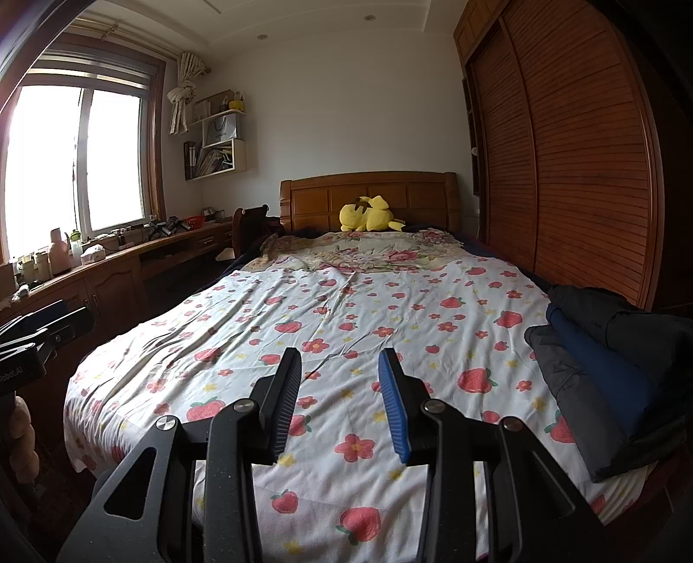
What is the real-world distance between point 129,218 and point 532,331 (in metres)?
2.376

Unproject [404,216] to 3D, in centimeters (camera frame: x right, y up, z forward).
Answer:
(50.3, 55.6, 193.6)

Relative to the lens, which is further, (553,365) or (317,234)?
(317,234)

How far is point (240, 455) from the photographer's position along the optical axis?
0.057 m

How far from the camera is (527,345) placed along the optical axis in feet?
1.529

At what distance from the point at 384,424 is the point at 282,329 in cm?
41.8

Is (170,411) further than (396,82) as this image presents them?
No

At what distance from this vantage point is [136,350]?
0.566 m

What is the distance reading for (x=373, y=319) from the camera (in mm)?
724

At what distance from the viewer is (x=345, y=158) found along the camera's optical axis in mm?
1964

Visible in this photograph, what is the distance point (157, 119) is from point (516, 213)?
2.622 m

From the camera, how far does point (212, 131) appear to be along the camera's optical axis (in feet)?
6.152

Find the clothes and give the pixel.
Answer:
(606, 368)

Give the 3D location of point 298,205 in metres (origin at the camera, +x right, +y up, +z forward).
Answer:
(-0.319, 0.665, 2.027)

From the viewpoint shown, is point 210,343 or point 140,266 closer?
point 210,343

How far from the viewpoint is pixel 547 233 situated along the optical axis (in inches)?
33.10

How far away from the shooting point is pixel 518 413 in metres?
0.322

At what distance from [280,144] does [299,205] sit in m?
0.596
